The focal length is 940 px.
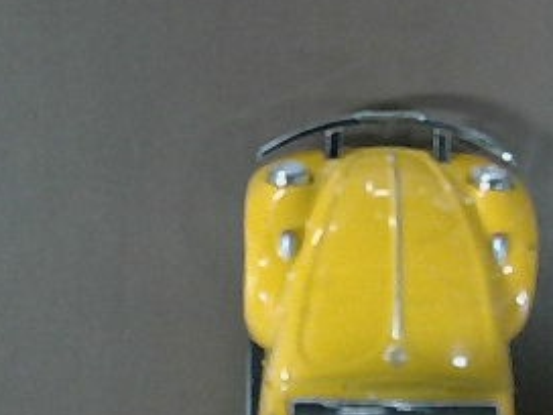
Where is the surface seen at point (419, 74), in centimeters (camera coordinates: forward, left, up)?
(17.0, -2.6, 2.4)

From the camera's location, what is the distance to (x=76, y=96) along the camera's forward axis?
17.2 cm

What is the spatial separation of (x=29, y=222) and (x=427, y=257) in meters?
0.076

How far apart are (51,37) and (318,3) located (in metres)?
0.048

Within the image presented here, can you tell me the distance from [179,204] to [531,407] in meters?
0.076

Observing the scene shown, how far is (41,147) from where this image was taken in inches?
6.84

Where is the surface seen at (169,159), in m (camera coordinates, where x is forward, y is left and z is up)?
(0.173, 0.019, 0.009)

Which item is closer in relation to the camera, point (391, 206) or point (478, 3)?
point (391, 206)

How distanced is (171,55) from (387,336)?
0.066 metres

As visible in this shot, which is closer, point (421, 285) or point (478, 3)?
point (421, 285)

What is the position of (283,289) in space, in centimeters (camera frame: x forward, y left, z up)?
(14.9, -0.1, -1.3)

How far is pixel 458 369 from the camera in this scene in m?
0.139

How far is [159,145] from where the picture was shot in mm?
173

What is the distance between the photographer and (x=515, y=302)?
0.484 ft

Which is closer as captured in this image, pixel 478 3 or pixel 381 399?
pixel 381 399

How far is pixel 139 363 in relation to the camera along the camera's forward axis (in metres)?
0.178

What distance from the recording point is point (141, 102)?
0.172 metres

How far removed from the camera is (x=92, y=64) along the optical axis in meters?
0.172

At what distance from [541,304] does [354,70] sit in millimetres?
56

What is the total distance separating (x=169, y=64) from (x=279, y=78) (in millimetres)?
20

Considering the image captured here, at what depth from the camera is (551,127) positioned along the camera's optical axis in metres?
0.170
